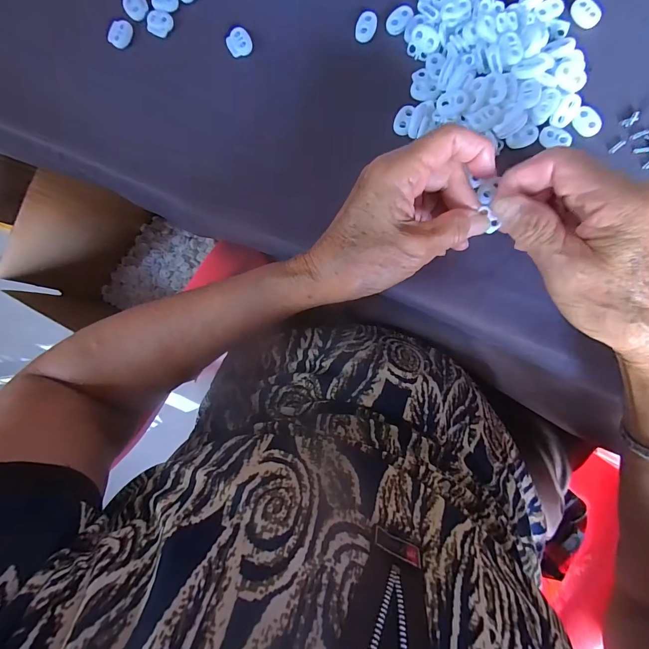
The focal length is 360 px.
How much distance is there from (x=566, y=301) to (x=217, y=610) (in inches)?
8.78

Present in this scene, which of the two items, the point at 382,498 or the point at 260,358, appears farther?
the point at 260,358

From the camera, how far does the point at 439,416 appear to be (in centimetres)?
26.0

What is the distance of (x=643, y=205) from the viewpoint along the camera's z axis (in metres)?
0.169

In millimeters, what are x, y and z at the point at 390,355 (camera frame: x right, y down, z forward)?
(54, 25, 293)

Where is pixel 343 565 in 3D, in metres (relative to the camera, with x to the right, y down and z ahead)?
(0.009, 0.108, 0.160)

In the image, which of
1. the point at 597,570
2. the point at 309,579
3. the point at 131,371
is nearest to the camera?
the point at 309,579

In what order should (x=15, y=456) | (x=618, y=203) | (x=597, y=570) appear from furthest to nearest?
1. (x=597, y=570)
2. (x=15, y=456)
3. (x=618, y=203)

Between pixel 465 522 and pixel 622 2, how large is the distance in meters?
0.386

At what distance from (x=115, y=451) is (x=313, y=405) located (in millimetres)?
157

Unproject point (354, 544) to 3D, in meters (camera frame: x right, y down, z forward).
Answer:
(0.014, 0.105, 0.172)

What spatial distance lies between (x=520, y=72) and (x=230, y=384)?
0.338 meters

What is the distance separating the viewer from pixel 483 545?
204 millimetres

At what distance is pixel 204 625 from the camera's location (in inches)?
5.14

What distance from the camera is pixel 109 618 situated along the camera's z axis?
0.132 meters

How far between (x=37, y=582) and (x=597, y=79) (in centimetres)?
44.5

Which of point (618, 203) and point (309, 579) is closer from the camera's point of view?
point (309, 579)

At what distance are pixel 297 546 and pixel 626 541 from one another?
9.81 inches

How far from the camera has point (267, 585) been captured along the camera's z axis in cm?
14.3

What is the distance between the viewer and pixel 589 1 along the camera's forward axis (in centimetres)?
26.2

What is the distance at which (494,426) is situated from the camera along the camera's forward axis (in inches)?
11.26

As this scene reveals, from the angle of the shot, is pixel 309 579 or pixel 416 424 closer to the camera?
pixel 309 579

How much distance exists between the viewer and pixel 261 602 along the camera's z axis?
0.138 metres
